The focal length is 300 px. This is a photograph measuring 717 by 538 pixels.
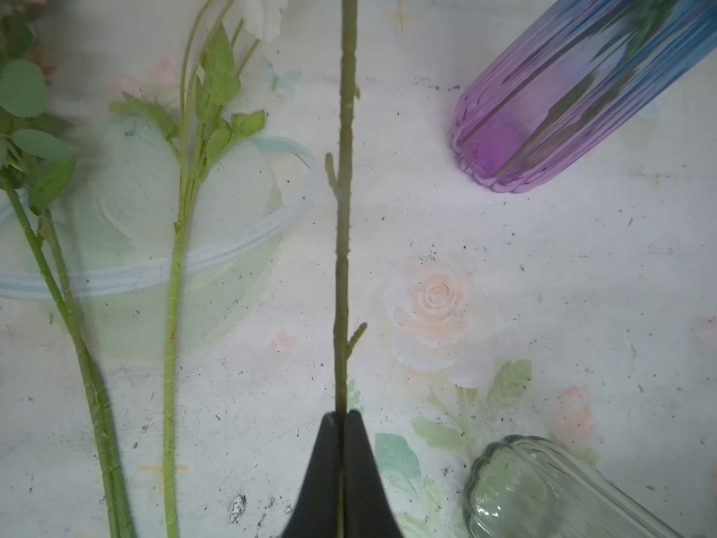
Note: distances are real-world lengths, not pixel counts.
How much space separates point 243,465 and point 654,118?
520 millimetres

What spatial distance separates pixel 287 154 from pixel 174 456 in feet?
0.786

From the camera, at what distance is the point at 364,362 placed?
0.251 m

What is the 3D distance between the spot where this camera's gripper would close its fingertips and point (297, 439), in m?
0.162

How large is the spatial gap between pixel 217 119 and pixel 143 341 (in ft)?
0.582

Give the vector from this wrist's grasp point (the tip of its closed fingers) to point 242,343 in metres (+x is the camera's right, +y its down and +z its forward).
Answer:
(-0.086, 0.007, 0.140)

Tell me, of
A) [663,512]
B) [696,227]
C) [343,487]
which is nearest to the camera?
[343,487]

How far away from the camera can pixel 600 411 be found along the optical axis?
11.22 inches

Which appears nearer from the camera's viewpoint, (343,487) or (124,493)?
(343,487)

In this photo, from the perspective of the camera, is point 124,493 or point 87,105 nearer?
point 124,493

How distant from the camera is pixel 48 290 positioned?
0.215m

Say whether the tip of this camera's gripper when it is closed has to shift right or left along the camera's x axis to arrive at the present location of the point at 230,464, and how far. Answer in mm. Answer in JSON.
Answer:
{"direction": "left", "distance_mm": 89}

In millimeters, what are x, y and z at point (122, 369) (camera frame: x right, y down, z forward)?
(-176, 70, 217)

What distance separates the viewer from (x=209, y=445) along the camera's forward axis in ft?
0.727

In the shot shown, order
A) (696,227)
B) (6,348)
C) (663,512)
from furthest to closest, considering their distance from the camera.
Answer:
(696,227)
(663,512)
(6,348)

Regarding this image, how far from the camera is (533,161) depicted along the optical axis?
0.840 ft

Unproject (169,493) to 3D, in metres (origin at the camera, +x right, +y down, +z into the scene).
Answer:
(-0.134, 0.148, 0.211)

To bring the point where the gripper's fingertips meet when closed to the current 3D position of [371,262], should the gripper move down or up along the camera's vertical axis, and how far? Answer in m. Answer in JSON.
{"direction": "up", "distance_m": 0.053}

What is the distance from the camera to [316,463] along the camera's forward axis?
0.073 m

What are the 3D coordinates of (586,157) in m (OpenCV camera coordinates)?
(0.235, -0.109, 0.323)

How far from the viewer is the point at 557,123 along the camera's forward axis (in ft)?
0.720

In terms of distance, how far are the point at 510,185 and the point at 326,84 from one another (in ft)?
0.637

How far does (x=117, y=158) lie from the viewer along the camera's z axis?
236 mm

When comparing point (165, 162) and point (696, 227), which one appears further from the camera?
point (696, 227)

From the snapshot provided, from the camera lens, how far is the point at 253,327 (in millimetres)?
238

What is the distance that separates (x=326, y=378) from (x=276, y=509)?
9.2 cm

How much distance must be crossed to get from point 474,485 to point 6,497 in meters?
0.334
